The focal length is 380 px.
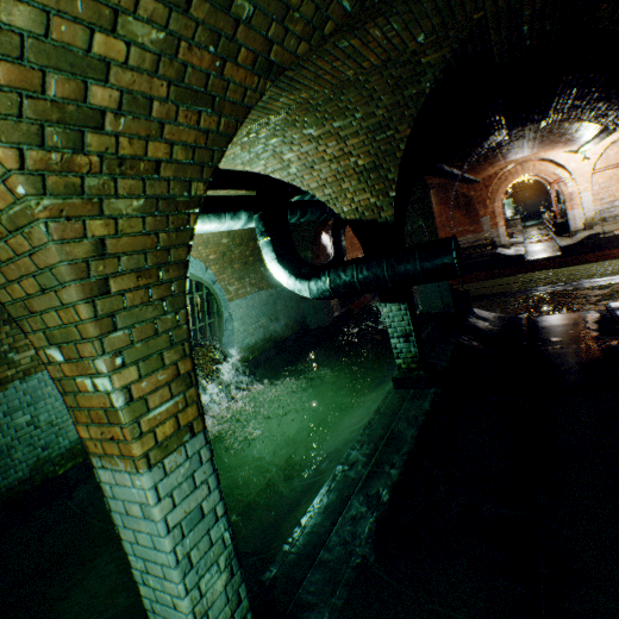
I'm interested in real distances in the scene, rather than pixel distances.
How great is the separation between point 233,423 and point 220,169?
495 cm

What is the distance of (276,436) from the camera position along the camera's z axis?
719 cm

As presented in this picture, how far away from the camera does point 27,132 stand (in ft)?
4.41

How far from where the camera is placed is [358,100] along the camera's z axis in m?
4.39

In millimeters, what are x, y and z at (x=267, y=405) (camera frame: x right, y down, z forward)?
(-930, 2066, 8453)

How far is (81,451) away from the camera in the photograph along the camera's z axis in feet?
21.2

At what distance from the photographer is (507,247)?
74.8 feet

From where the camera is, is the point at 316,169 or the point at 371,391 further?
the point at 371,391

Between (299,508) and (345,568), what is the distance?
1.20 m

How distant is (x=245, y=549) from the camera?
14.2 ft

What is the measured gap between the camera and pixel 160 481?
206cm

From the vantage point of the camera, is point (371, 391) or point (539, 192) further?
point (539, 192)

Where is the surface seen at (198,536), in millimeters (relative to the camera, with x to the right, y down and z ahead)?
(-635, 1281, 2242)

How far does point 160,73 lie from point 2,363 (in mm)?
5830

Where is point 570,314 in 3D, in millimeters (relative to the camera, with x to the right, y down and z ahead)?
(6492, 103, 9588)

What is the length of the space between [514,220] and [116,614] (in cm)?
4012

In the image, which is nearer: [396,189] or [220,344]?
[396,189]

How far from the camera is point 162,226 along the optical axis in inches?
79.9

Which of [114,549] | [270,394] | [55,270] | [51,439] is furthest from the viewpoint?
[270,394]

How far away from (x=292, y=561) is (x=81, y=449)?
183 inches

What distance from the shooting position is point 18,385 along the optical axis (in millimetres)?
5781

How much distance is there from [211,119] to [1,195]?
3.51 feet

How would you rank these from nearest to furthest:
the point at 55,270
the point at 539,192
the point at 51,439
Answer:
the point at 55,270
the point at 51,439
the point at 539,192
